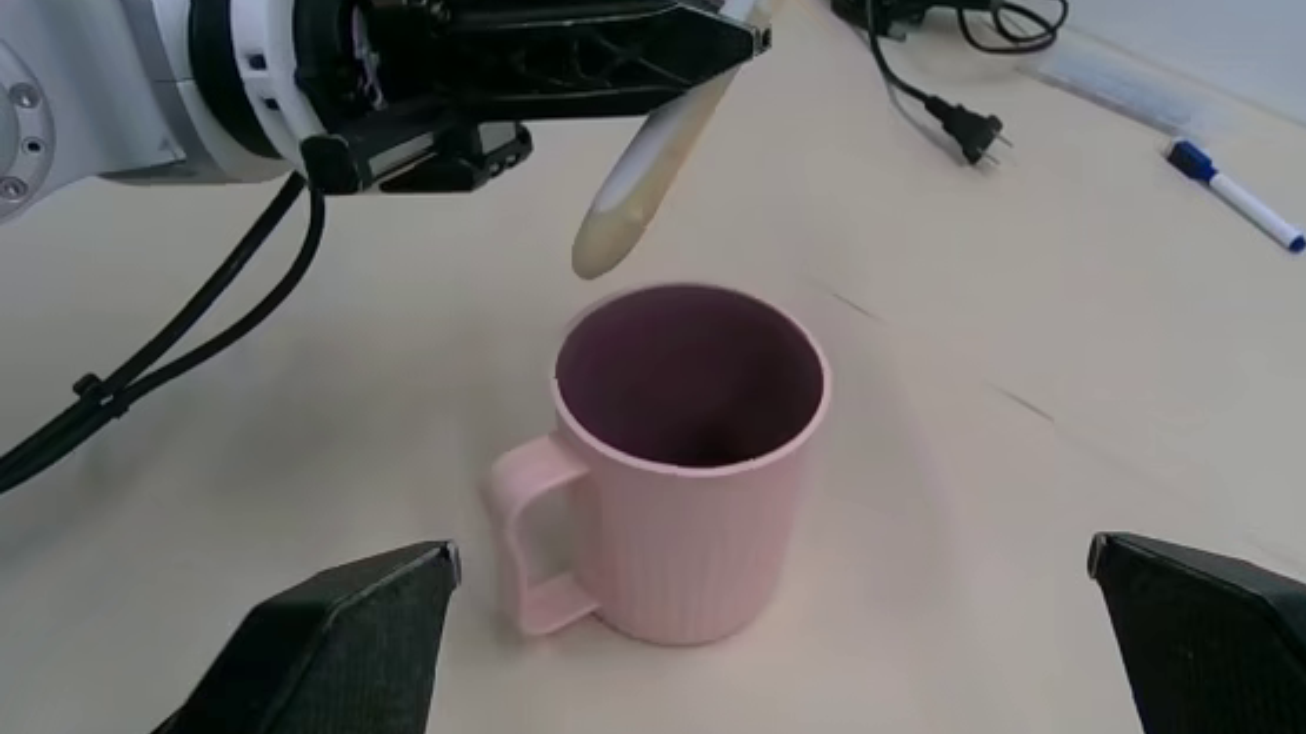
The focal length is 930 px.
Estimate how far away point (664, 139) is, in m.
0.232
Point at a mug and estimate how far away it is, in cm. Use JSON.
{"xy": [693, 391], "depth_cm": 31.6}
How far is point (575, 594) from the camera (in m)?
0.313
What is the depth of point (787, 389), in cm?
28.9
